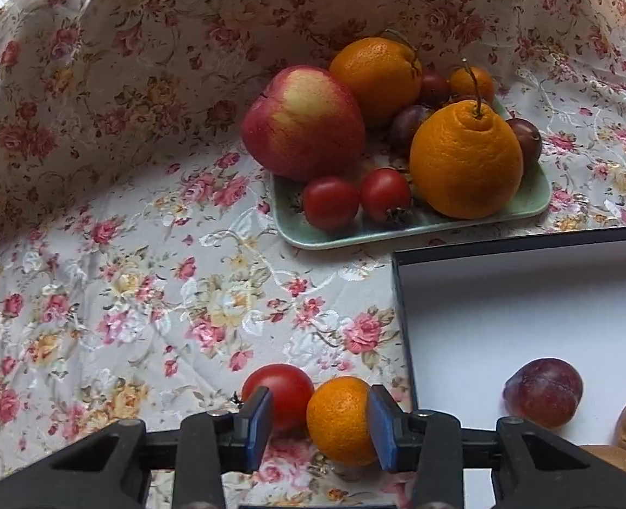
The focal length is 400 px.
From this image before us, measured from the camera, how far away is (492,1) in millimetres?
272

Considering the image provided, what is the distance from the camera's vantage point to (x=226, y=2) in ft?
0.810

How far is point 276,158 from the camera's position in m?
0.239

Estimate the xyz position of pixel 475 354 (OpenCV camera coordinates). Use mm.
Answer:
(86, 52, 198)

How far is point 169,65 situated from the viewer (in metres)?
0.273

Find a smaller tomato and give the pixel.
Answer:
(278, 388)

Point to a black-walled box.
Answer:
[403,314]

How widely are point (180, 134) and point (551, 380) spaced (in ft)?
1.043

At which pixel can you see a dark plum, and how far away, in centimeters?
(543, 391), 15.6 centimeters

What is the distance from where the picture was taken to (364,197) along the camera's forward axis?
240 millimetres

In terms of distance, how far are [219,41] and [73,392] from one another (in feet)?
0.872

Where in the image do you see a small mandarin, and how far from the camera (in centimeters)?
[341, 419], 13.9 centimeters

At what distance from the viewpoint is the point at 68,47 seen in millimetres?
241

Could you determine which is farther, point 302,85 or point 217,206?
point 217,206

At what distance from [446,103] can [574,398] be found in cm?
22.6

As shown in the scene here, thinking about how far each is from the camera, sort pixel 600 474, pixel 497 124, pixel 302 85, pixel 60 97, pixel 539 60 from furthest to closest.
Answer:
pixel 539 60, pixel 60 97, pixel 302 85, pixel 497 124, pixel 600 474

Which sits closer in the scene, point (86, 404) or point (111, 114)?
point (86, 404)

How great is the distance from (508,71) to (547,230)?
0.559 feet

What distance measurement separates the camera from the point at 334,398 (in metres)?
0.146

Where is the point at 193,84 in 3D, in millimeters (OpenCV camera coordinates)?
(-94, -135, 291)

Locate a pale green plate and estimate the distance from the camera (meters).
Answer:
(418,228), 0.236 meters

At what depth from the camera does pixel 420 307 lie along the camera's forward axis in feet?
0.705
